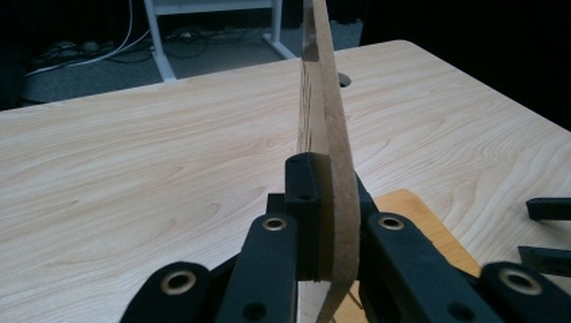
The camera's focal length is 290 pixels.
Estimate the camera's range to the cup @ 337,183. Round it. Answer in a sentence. I can't see the cup here.
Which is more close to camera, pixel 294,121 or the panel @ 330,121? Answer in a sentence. Weighing pixel 294,121 against the panel @ 330,121 for camera distance, the nearer is the panel @ 330,121.
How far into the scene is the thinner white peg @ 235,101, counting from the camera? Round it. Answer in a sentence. This image doesn't seem to have a thinner white peg in it.
